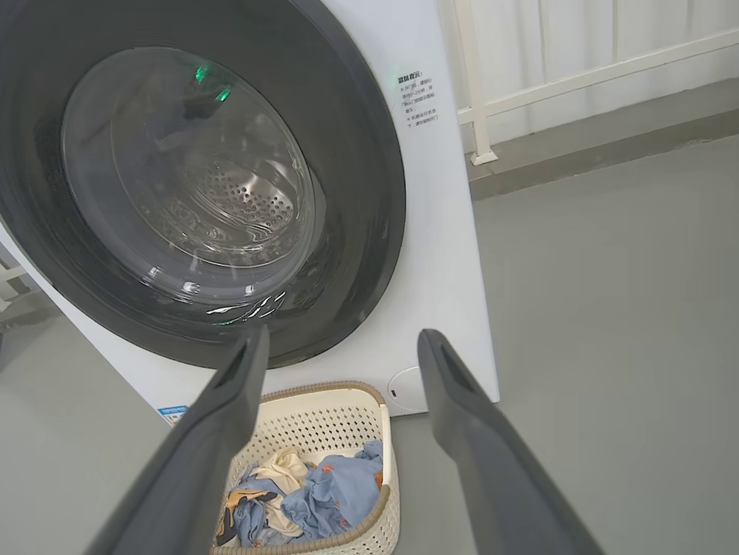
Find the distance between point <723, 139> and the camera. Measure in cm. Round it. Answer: Roughly 108 cm.
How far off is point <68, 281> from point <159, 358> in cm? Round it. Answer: Roughly 17 cm.
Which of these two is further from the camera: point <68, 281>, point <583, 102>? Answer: Point <583, 102>.
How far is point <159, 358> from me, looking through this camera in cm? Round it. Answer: Roughly 56 cm.
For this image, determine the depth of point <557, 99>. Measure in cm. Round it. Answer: Roughly 125 cm.
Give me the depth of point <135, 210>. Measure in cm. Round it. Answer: Roughly 47 cm.
